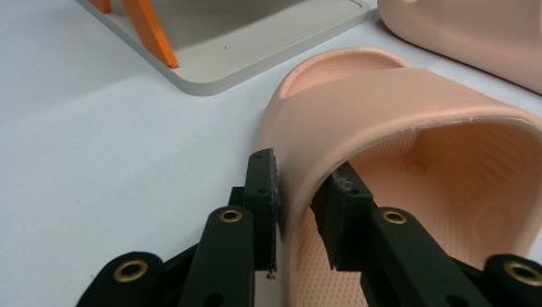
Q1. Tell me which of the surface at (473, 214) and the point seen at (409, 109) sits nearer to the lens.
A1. The point seen at (409, 109).

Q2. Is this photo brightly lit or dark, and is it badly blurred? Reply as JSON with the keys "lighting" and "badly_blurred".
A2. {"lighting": "bright", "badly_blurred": false}

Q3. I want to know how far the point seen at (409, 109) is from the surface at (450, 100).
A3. 1.3 centimetres.

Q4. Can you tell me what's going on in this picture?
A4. A black gripper has its fingers on either side of the edge of a pale pink, shoe-like object on a white surface, with another pink object and a grey flat piece with orange parts behind it.

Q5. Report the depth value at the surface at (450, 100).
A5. 7.6 centimetres.

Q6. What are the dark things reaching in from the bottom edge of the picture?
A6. black gripper fingers

